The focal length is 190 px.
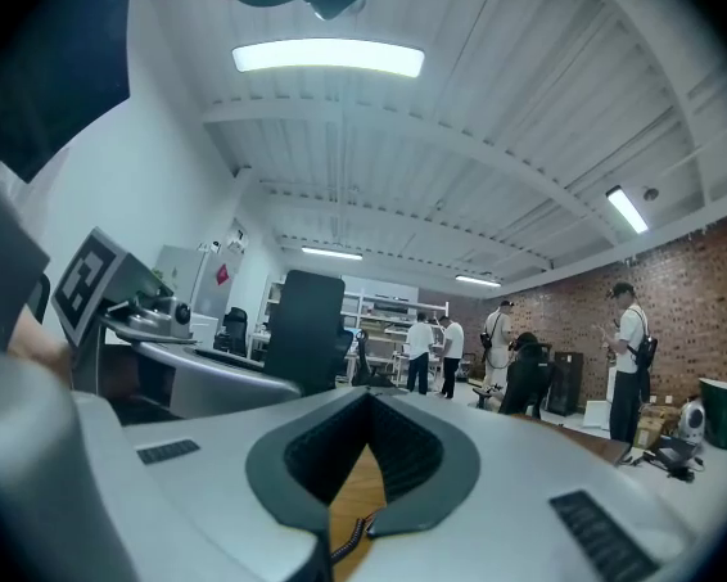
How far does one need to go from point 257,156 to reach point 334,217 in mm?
1527

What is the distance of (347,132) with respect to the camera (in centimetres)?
162.5

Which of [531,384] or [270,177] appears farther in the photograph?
[270,177]

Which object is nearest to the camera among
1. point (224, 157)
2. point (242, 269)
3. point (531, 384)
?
point (531, 384)

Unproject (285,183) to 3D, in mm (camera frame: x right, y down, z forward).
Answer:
(-1108, -1534, 2453)

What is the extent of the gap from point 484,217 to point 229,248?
3.51 metres

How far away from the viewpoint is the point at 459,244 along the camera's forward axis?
10.413ft

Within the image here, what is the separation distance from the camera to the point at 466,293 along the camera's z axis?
444.0cm

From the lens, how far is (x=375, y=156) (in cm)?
187.9

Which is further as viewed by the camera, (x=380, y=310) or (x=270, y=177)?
(x=380, y=310)

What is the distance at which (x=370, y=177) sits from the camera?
221.5 cm

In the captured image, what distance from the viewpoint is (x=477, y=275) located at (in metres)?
4.25

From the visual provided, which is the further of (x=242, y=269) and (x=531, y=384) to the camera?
(x=242, y=269)

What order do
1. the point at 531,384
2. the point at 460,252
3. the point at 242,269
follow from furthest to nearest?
1. the point at 460,252
2. the point at 242,269
3. the point at 531,384

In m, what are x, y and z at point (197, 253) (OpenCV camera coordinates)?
(-1.345, -0.303, 1.279)

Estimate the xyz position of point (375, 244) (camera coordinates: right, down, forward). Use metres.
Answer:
(0.251, -0.961, 3.947)

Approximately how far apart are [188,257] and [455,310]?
503.0cm

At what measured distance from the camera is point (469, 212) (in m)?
2.48

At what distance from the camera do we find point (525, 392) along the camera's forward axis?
1185 millimetres

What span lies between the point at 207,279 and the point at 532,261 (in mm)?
5023

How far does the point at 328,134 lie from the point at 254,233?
1.76 metres

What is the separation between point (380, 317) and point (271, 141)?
11.520 feet

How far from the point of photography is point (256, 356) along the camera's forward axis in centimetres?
314.7
